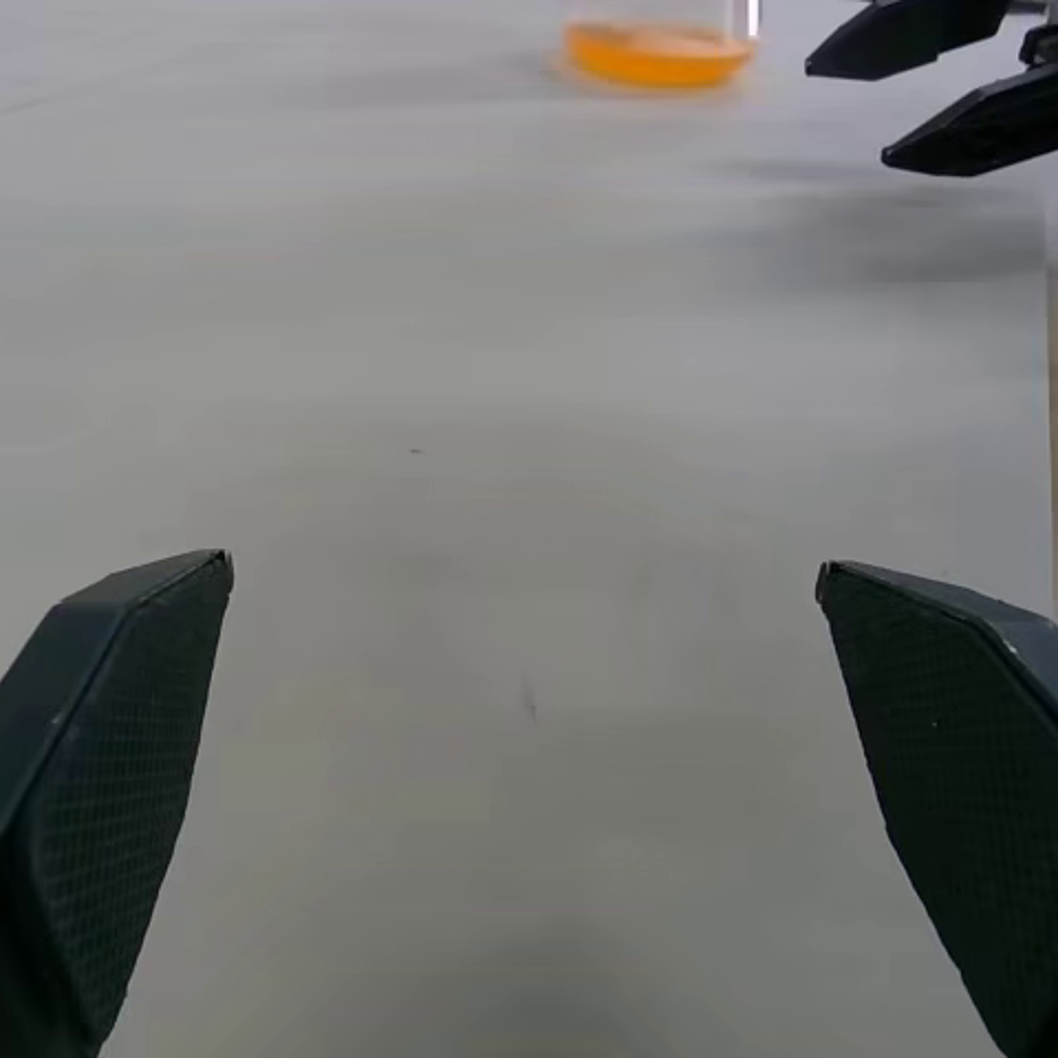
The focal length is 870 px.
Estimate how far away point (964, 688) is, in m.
0.07
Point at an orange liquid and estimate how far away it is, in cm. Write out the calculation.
Position in the image: (631, 54)
Edges: (568, 47), (746, 63)
Size in the image = sqrt((746 - 568)**2 + (63 - 47)**2) = 179 px
Real size ~ 8.1 cm
Distance = focal length * real size / size in the image = 870 * 8.1 / 179 = 39.4 cm
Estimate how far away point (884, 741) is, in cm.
8.7
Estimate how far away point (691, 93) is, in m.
0.37
